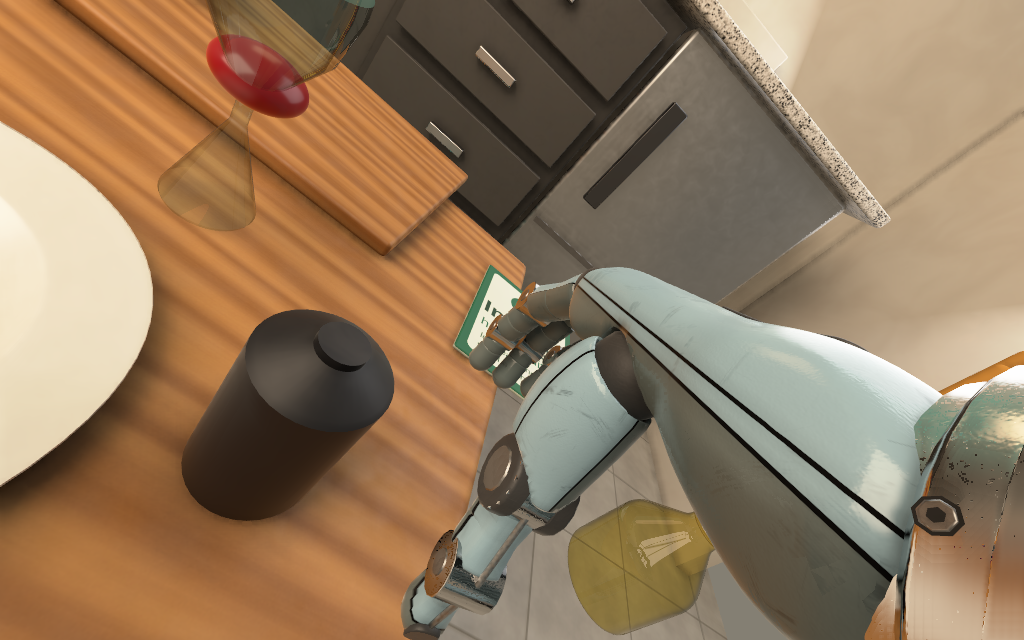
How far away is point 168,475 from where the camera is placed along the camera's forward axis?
11.69 inches

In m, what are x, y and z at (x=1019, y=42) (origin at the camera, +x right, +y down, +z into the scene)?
(2.432, -1.330, 1.975)

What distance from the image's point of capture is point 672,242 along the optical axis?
6.412 ft

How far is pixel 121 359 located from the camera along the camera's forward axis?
0.302 meters

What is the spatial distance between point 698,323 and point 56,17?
83.1 cm

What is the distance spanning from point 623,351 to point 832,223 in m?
3.096

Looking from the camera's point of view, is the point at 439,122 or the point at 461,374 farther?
the point at 439,122

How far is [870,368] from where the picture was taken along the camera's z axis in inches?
2.41

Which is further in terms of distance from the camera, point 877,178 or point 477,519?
point 877,178

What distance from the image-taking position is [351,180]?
67.8 centimetres

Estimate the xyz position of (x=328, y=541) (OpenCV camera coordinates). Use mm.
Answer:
(-151, 182, 339)

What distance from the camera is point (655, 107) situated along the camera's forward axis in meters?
1.690

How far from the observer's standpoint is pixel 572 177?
186.6cm

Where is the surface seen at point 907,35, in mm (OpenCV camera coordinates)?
(1932, -1390, 2013)

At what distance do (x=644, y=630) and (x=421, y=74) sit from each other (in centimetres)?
238.7

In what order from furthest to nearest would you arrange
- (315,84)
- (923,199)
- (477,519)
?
(923,199) → (315,84) → (477,519)

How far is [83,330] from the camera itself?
30.0 cm

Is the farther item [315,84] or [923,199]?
[923,199]

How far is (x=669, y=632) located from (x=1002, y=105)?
3.041 m

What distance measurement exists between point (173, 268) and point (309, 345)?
257 millimetres

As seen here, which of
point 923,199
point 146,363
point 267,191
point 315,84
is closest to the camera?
point 146,363

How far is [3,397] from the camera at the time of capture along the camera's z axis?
251mm

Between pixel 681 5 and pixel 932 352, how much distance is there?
1739mm
